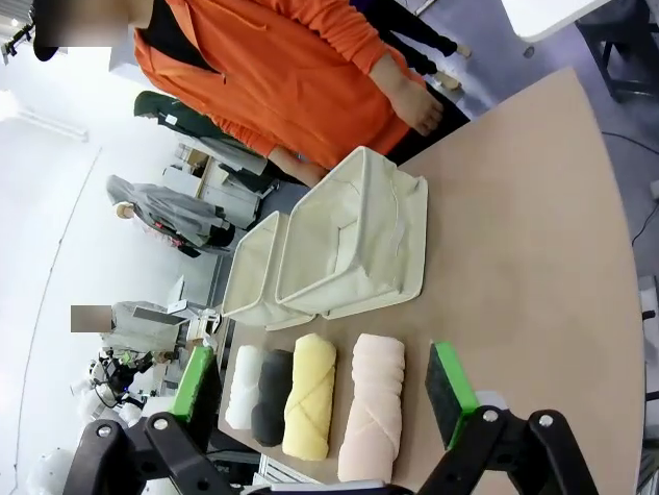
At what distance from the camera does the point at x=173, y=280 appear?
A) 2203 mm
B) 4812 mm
B)
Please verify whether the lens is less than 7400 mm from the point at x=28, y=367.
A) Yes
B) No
A)
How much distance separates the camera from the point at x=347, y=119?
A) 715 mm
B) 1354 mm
A)
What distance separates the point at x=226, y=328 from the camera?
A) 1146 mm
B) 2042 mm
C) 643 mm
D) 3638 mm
B)
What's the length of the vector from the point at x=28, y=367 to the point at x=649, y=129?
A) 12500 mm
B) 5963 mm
B)
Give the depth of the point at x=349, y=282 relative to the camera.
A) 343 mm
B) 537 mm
B)
